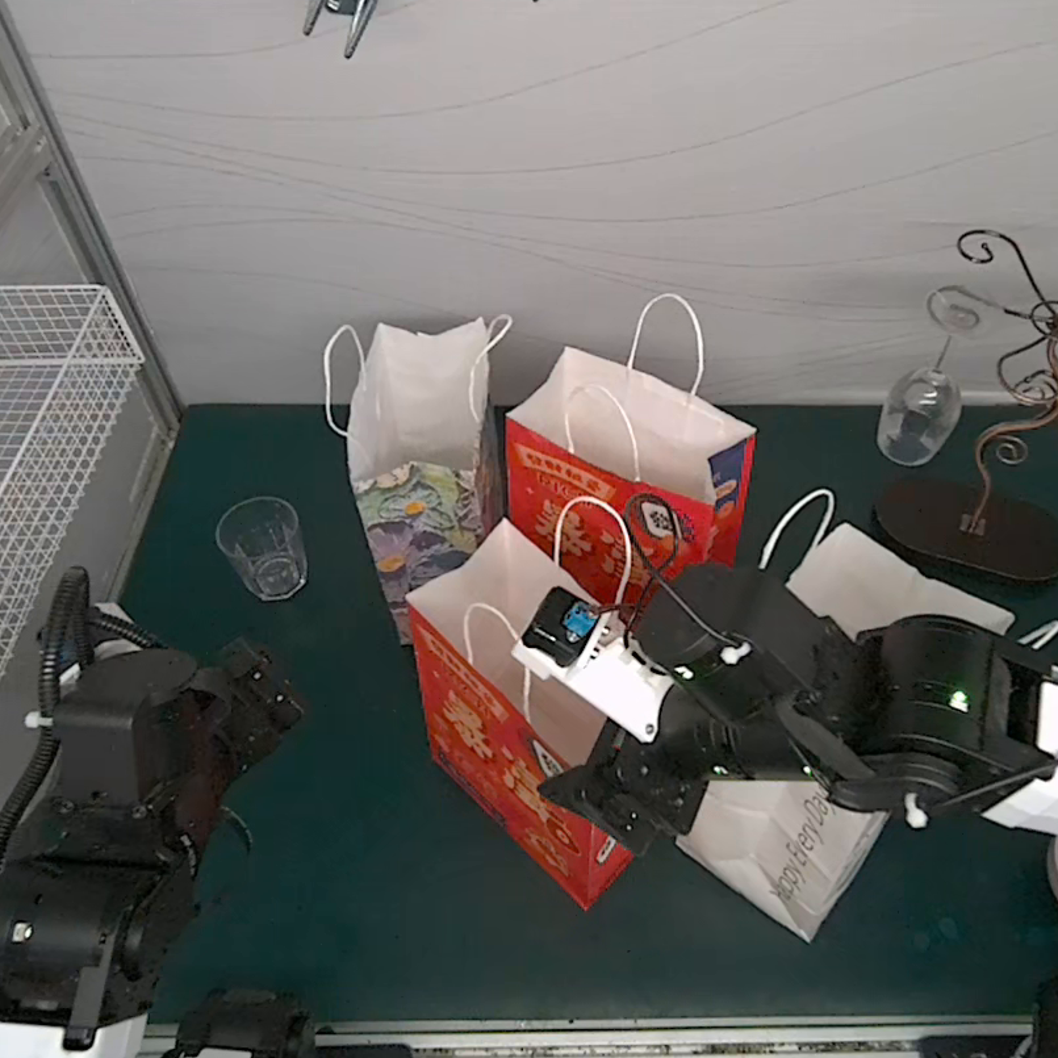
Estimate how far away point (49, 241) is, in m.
1.009
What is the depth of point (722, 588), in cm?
44.2
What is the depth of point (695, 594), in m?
0.452
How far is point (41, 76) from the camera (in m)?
0.921
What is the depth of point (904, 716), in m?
0.416
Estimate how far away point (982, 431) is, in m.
0.994
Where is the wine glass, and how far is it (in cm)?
(919, 417), 94.5 cm
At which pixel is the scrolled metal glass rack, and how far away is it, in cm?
(1007, 538), 108.6 cm
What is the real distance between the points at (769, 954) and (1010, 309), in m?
0.611
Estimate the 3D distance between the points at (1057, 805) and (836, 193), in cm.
80.4
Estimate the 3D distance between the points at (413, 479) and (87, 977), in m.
0.482
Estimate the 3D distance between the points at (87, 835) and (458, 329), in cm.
58.5
